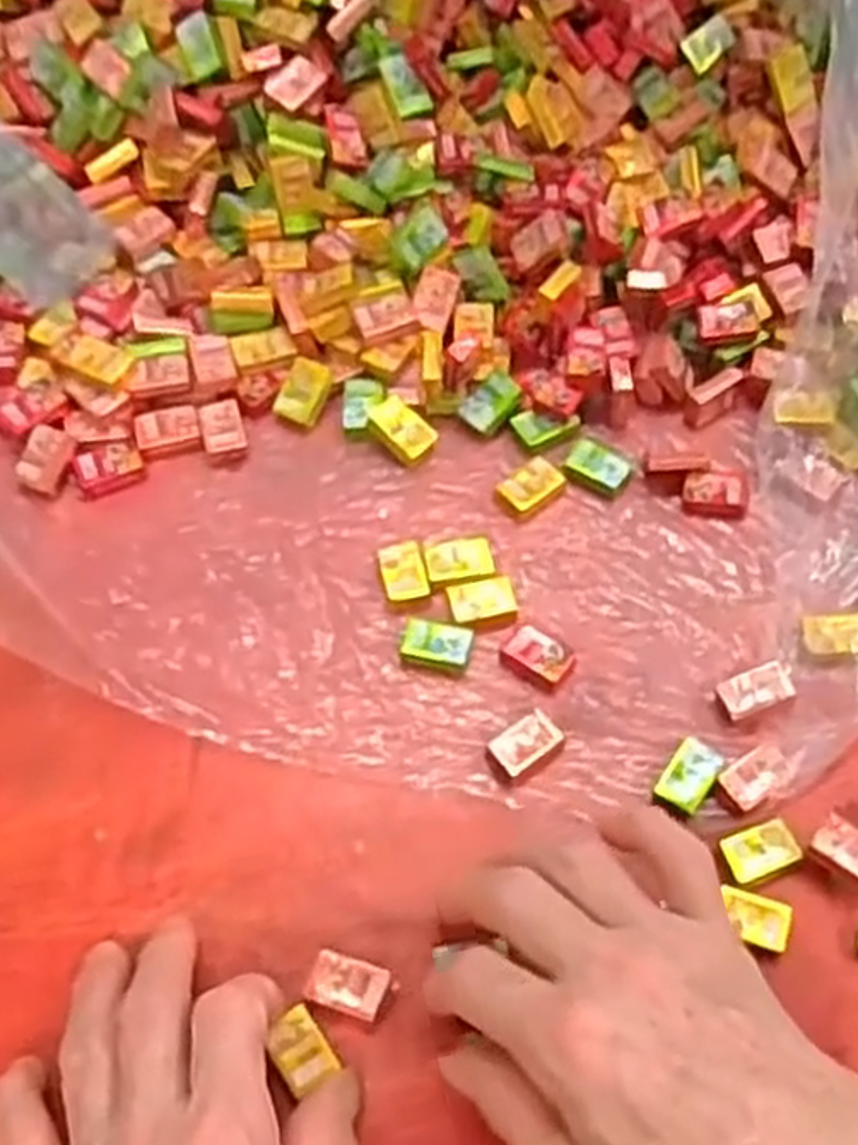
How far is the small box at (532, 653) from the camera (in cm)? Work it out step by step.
Endpoints: (506, 636), (567, 676)
Real span ≈ 2.8 cm
Span in pixels = √((567 − 506)² + (676 − 636)²) = 73 px
Focal length ≈ 1170 px
Distance from the camera = focal length × real span ÷ span in pixels = 1170 × 2.8 ÷ 73 = 44.9 cm
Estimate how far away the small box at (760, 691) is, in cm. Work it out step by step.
Endpoints: (715, 700), (791, 669)
Real span ≈ 3.0 cm
Span in pixels = √((791 − 715)² + (700 − 669)²) = 82 px
Distance from the camera = focal length × real span ÷ span in pixels = 1170 × 3.0 ÷ 82 = 42.8 cm
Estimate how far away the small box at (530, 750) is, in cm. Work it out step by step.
Endpoints: (494, 768), (555, 723)
Real span ≈ 2.8 cm
Span in pixels = √((555 − 494)² + (768 − 723)²) = 76 px
Distance from the camera = focal length × real span ÷ span in pixels = 1170 × 2.8 ÷ 76 = 43.1 cm
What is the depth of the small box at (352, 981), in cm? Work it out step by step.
Endpoints: (308, 971), (386, 999)
Real span ≈ 2.7 cm
Span in pixels = √((386 − 308)² + (999 − 971)²) = 83 px
Distance from the camera = focal length × real span ÷ span in pixels = 1170 × 2.7 ÷ 83 = 38.1 cm
